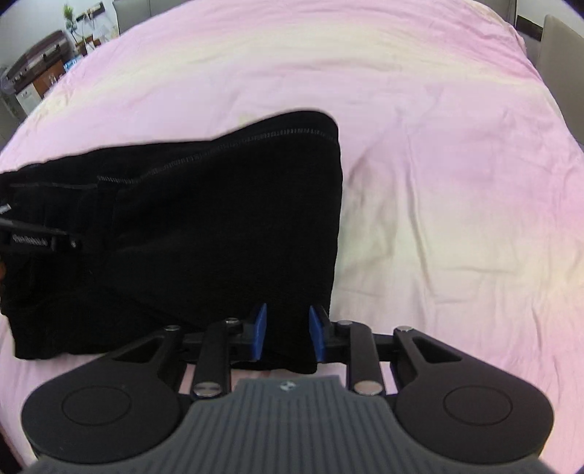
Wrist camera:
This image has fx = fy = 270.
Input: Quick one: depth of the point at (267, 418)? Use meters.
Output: I'd estimate 0.046 meters.
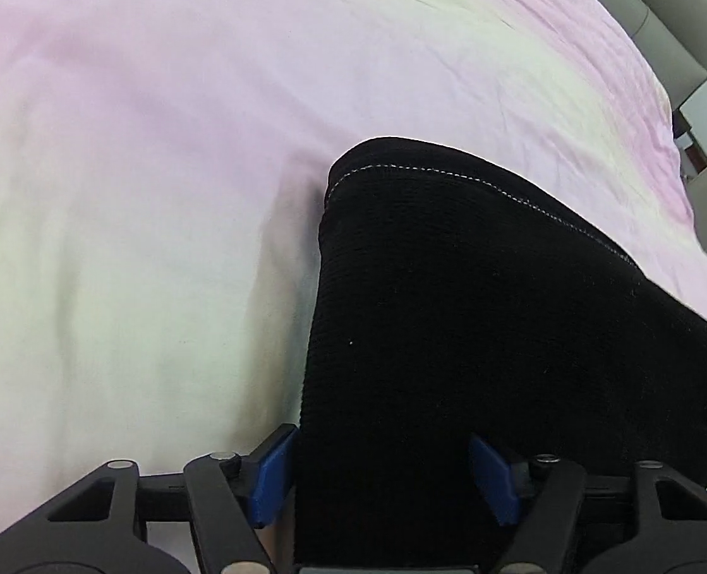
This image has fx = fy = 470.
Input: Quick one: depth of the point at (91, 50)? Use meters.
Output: I'd estimate 0.154 meters.
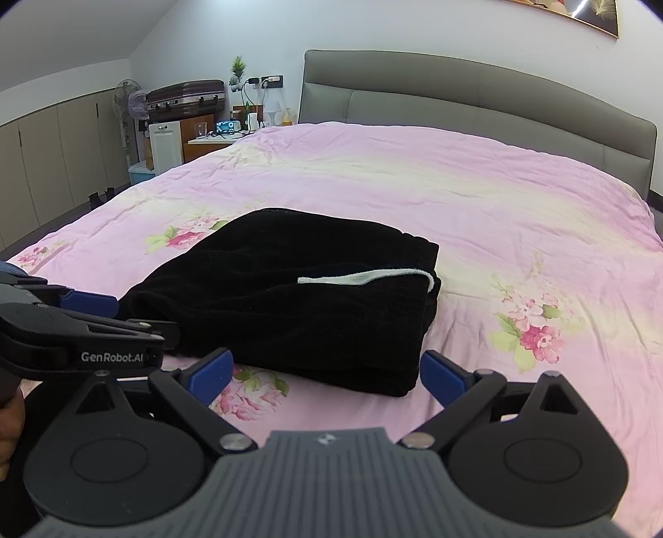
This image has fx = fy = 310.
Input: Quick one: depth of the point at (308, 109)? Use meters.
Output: I'd estimate 1.400 meters.
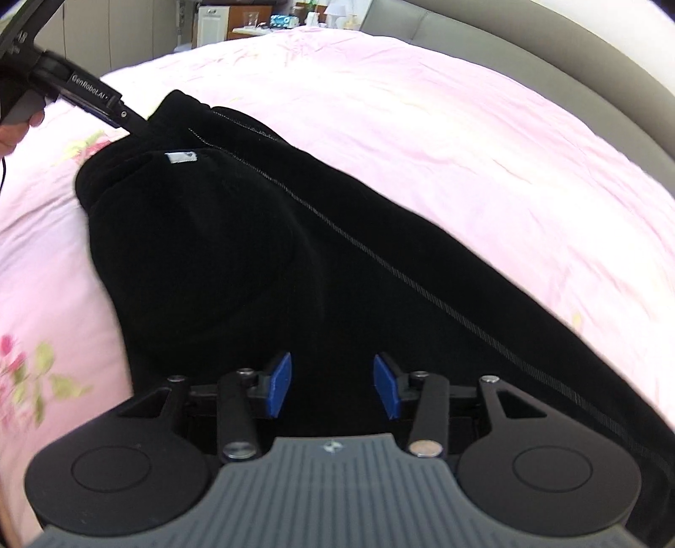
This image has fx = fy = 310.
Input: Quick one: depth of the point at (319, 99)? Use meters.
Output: I'd estimate 0.452 meters.
